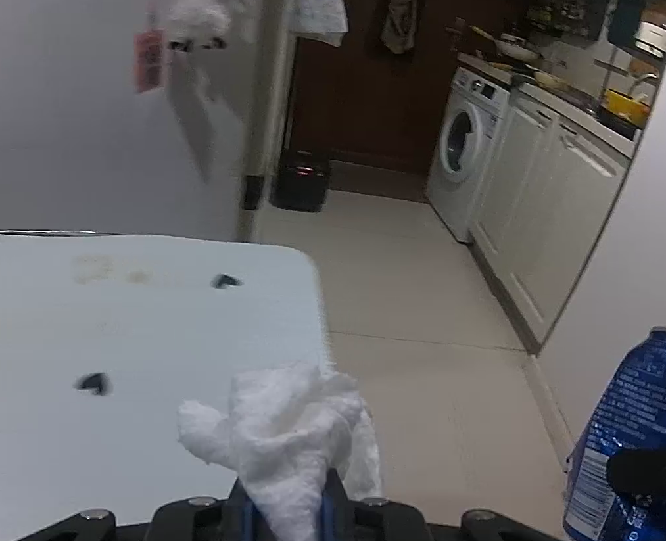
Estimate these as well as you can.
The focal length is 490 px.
> how far is the washer located at column 465, row 164 from point column 90, row 112 in real life
If it isn't there, say "skip".
1973 mm
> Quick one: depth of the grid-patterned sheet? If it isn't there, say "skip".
skip
